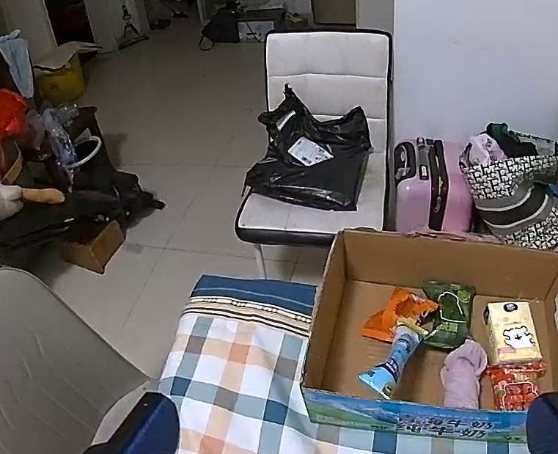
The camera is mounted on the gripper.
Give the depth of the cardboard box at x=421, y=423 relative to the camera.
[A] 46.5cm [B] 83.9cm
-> A
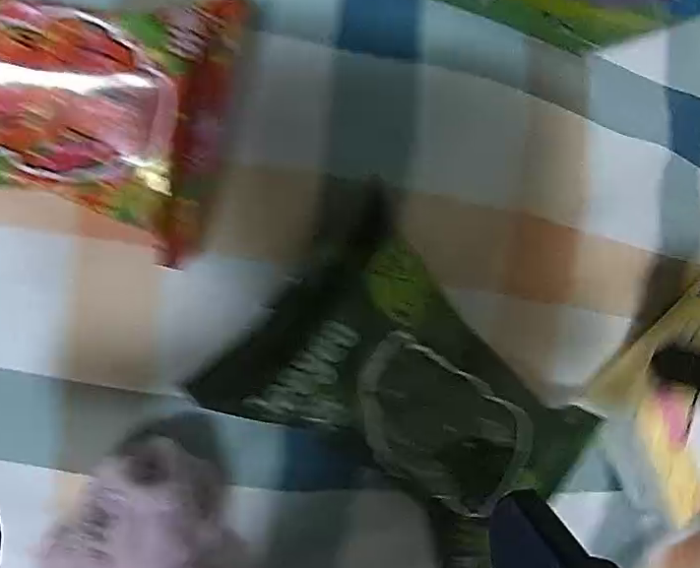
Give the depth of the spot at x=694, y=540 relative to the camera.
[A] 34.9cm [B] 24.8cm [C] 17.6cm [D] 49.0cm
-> B
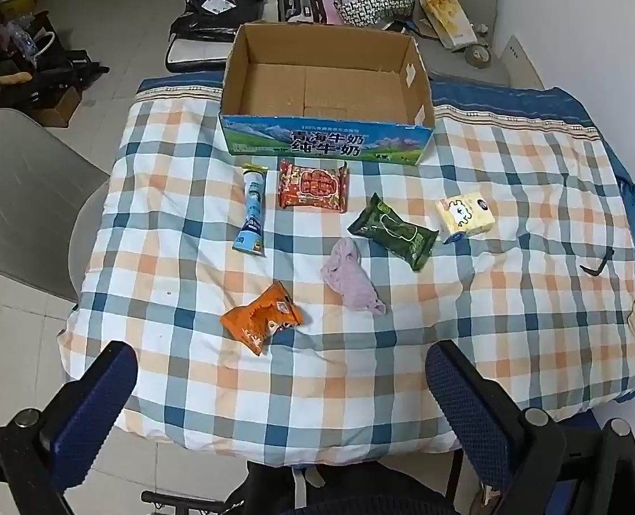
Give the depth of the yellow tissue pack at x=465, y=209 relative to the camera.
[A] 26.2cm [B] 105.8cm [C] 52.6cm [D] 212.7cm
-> C
